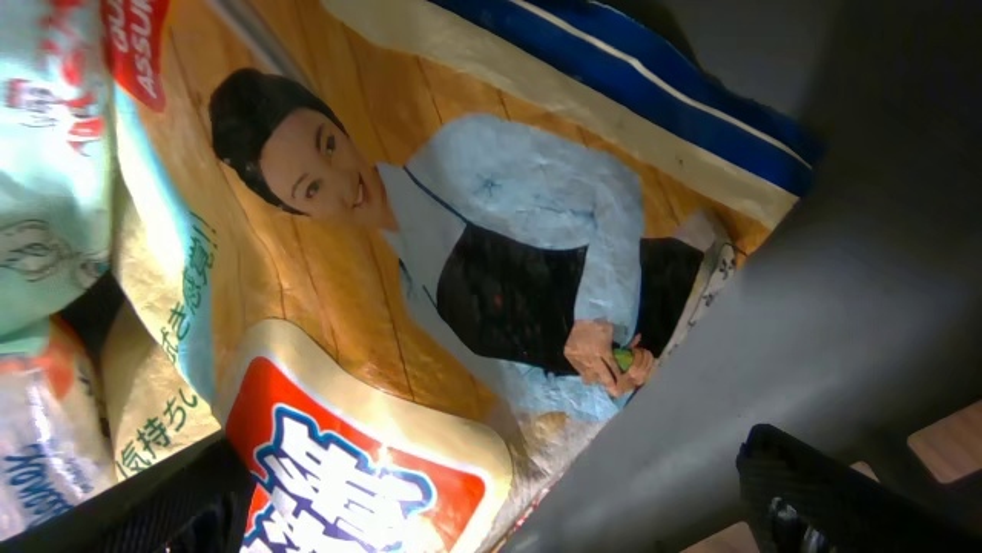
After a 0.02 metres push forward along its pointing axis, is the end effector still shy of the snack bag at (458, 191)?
No.
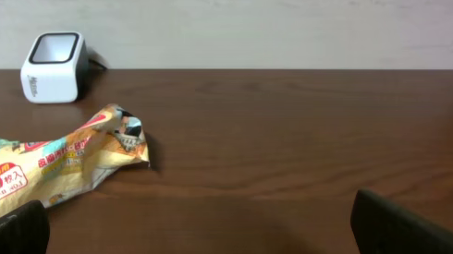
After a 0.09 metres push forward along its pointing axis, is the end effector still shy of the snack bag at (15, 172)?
Yes.
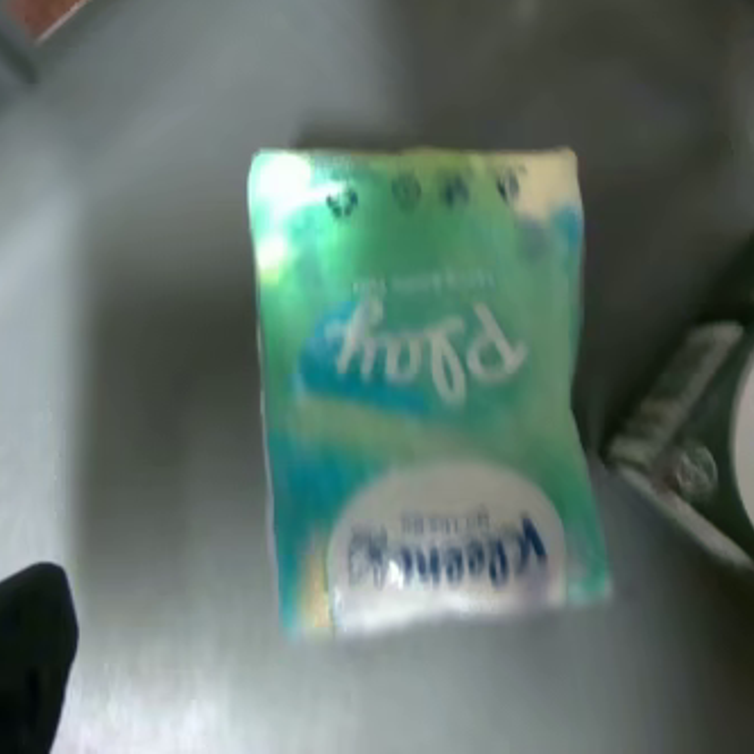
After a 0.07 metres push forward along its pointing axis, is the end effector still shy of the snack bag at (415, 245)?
No.
